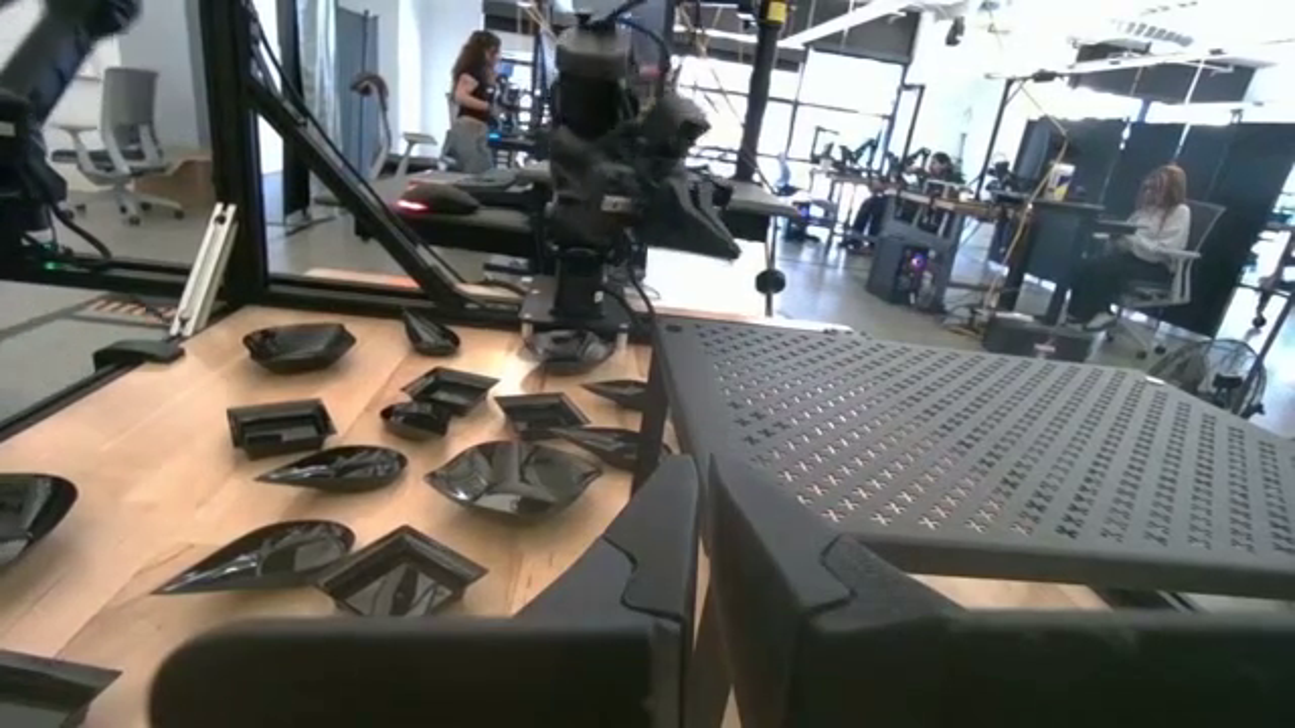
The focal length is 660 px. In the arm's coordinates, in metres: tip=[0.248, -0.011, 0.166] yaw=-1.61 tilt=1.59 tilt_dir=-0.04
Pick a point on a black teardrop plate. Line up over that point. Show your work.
Black teardrop plate: at (344, 468)
Where the gripper would land: below the picture
Offset right in the picture ≈ -0.177 m
Offset up in the picture ≈ 0.277 m
Picture right, in the arm's axes = (cos(yaw), sin(yaw)) = (cos(-1.61), sin(-1.61)) = (-0.039, -0.999)
Picture up, in the arm's axes = (-sin(yaw), cos(yaw)) = (0.999, -0.039)
Move = offset right × picture right + offset up × picture up = -0.177 × (-0.039, -0.999) + 0.277 × (0.999, -0.039) = (0.284, 0.166) m
Goal = tip + move = (0.248, -0.011) + (0.284, 0.166) = (0.532, 0.155) m
Length of the move = √(0.284² + 0.166²) = 0.329 m
Lined up to begin with (within 0.02 m)? 0.329 ≥ 0.02, so no
